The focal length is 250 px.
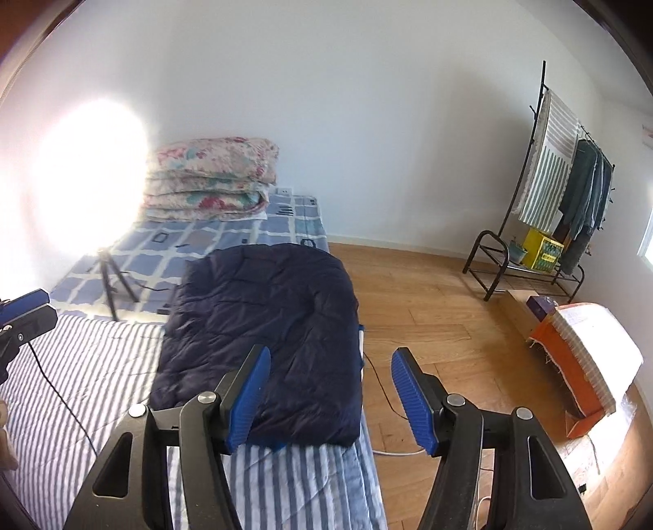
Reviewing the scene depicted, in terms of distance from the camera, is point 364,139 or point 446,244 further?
point 446,244

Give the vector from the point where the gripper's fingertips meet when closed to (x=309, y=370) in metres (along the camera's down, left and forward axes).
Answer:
(0.078, 0.022, 0.174)

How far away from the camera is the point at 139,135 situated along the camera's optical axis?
0.866 metres

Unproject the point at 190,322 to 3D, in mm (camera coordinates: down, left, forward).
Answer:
(63, 201, 332)

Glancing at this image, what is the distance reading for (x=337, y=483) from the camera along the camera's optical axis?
0.302 metres

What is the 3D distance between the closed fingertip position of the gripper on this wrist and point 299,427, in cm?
19.0

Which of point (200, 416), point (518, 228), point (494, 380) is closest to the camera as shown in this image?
point (200, 416)

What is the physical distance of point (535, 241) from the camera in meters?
1.386

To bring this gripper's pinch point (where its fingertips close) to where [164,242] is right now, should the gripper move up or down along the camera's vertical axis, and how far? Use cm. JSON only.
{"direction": "up", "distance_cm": 17.1}

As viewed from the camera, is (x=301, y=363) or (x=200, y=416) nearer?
(x=200, y=416)

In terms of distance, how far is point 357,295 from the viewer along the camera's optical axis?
1241mm

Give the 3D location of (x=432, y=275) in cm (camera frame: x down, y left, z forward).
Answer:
(-2.4, -68.0, 152.2)

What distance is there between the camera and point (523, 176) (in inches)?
46.98

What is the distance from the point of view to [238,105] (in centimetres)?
107.0

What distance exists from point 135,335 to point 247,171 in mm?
687

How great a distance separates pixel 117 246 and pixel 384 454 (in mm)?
1157

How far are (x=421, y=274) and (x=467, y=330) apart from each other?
48.9 cm

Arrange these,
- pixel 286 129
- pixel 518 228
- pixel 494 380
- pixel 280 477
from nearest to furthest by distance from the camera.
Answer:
pixel 280 477, pixel 494 380, pixel 286 129, pixel 518 228

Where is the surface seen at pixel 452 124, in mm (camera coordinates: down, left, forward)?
(-967, -786, 1212)

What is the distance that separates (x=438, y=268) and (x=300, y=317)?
1.512m

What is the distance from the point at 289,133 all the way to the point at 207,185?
2.021 ft

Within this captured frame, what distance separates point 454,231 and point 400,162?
0.688 m

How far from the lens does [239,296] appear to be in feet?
1.244

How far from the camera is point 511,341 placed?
1.109 meters

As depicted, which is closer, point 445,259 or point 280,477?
point 280,477

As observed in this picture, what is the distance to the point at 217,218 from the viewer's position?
967 mm

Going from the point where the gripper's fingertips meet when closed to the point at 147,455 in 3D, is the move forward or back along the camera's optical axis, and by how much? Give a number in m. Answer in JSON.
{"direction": "back", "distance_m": 0.087}
